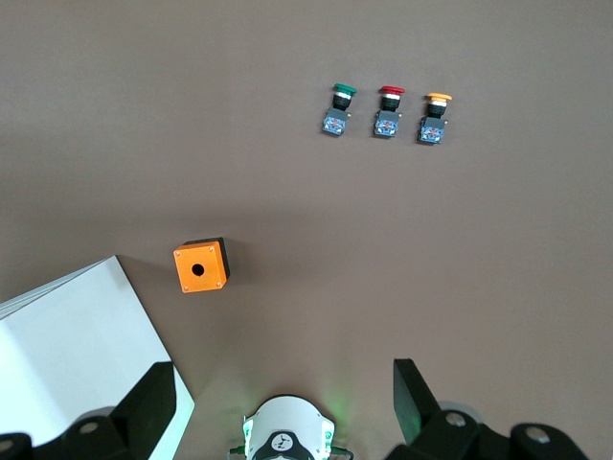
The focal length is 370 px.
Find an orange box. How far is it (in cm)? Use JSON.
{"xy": [201, 259], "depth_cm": 63.3}
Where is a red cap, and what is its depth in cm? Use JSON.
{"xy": [393, 90], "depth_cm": 59.4}
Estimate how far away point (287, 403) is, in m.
0.741
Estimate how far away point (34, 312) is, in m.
0.474
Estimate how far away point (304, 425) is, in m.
0.708
